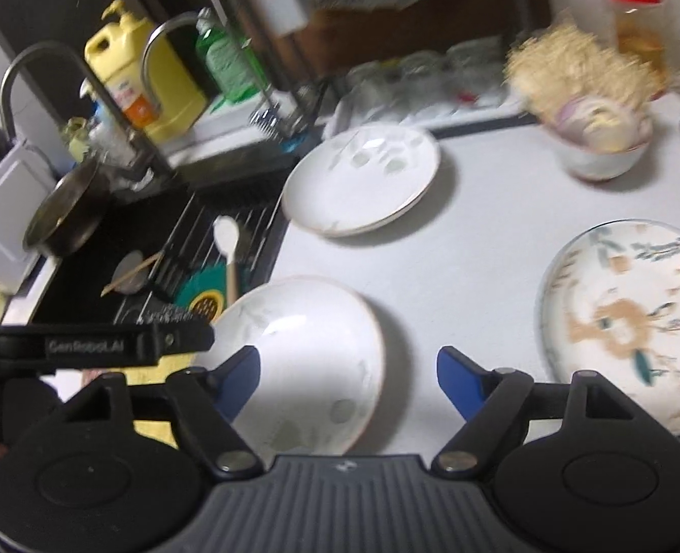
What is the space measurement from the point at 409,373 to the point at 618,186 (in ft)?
0.94

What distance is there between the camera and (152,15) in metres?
0.58

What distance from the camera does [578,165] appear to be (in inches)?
11.42

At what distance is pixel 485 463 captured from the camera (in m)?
0.06

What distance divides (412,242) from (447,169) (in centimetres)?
11.3

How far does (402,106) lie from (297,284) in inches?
12.09

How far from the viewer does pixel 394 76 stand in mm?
450

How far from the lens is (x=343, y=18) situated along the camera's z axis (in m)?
0.40

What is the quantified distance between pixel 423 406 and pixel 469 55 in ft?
1.35

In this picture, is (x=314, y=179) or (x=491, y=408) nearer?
(x=491, y=408)

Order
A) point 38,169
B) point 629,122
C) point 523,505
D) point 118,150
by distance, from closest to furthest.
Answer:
point 523,505, point 629,122, point 118,150, point 38,169

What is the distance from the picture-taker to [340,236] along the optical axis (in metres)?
0.41

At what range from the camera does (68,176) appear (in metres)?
0.78

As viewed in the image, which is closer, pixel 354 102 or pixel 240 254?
pixel 354 102

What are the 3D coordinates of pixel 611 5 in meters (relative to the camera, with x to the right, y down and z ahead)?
(0.350, -0.344, 0.287)

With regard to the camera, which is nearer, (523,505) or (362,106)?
(523,505)

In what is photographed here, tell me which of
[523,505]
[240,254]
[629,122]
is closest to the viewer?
[523,505]

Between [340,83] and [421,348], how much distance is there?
0.39m

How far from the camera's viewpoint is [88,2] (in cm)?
53.8

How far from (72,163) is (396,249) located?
1.04m

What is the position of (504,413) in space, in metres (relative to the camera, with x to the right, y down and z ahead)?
(0.034, 0.029, 0.070)

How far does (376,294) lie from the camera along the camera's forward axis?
347 millimetres

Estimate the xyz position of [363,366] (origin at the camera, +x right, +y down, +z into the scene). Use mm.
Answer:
(18, 72, 294)
